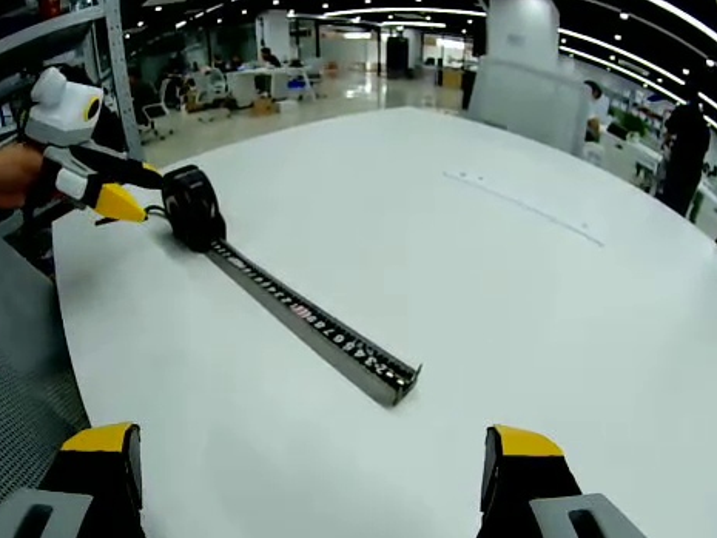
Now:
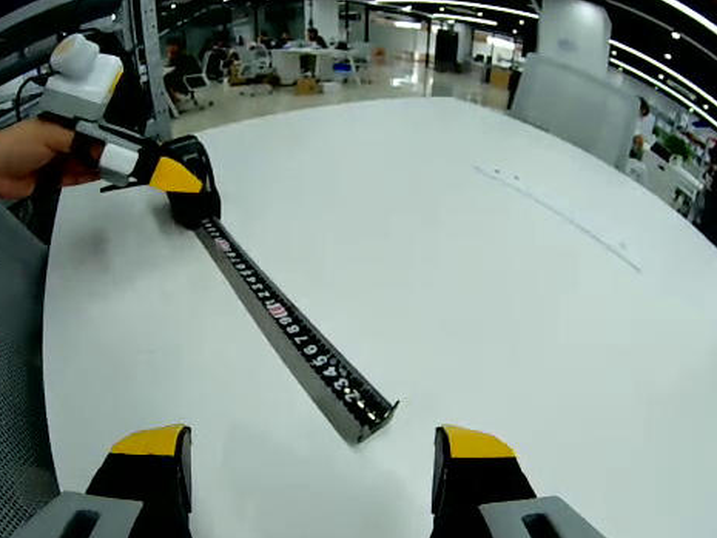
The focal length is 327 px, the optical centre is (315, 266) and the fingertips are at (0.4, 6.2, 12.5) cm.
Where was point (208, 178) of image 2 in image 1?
[213, 204]
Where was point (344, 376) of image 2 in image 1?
[372, 355]
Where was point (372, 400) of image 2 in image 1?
[398, 369]
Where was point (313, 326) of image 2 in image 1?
[336, 319]
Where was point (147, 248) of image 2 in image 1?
[160, 272]
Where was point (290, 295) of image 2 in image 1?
[309, 297]
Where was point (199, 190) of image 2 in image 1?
[207, 216]
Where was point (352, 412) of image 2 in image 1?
[386, 381]
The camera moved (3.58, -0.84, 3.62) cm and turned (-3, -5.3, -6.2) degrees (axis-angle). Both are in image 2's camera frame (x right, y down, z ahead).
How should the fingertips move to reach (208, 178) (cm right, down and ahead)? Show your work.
In image 1: (213, 204)
Lens distortion: small
Corrected for the turn = (213, 204) rotated by (3, 5.3, 6.2) degrees = (252, 179)
Disparity in x = 252 - 208 = 44 px
Pixels from centre = 252 - 315 = -63 px
Depth = (focal length * move right - pixels from centre * move ahead) / disparity = (327 * 3.58 - (-63) * 3.62) / 44 = (1170.66 - (-228.06)) / 44 = 1398.72 / 44 = 31.8 cm
Right of the camera ≈ -11.0 cm
Down from the camera ≈ -9.2 cm
From the fingertips = (right, down, depth) - fingertips = (-11.0, -9.2, 31.8) - (0.4, 6.2, 12.5) = (-11.4, -15.4, 19.3) cm
Would the fingertips close on that exact spot? no
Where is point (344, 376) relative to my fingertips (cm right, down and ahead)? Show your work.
In image 1: (372, 355)
Lens distortion: small
Corrected for the turn = (372, 355) rotated by (3, 5.3, 6.2) degrees = (394, 346)
Disparity in x = 394 - 344 = 50 px
Pixels from centre = 394 - 315 = 79 px
Depth = (focal length * move right - pixels from centre * move ahead) / disparity = (327 * 3.58 - 79 * 3.62) / 50 = (1170.66 - 285.98) / 50 = 884.68 / 50 = 17.7 cm
Right of the camera ≈ 1.7 cm
Down from the camera ≈ 6.3 cm
From the fingertips = (right, down, depth) - fingertips = (1.7, 6.3, 17.7) - (0.4, 6.2, 12.5) = (1.3, 0.1, 5.2) cm
Would the fingertips close on that exact spot? no
